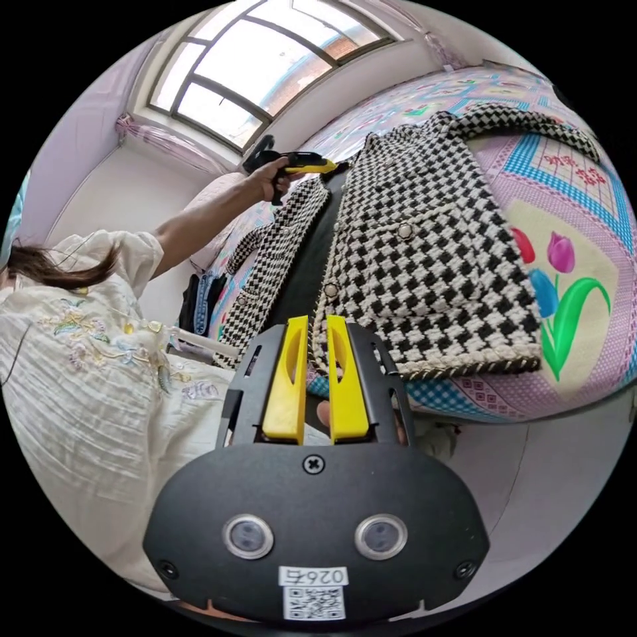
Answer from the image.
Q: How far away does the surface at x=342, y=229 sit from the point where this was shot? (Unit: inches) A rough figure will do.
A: approximately 12 in
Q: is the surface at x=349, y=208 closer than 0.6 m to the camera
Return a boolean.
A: true
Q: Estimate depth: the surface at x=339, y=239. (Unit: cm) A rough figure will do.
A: approximately 30 cm
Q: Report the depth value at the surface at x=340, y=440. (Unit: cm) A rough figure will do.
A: approximately 6 cm
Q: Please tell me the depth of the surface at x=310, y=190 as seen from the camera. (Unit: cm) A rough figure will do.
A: approximately 51 cm
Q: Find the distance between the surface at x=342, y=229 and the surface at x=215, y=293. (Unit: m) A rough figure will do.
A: approximately 0.85 m
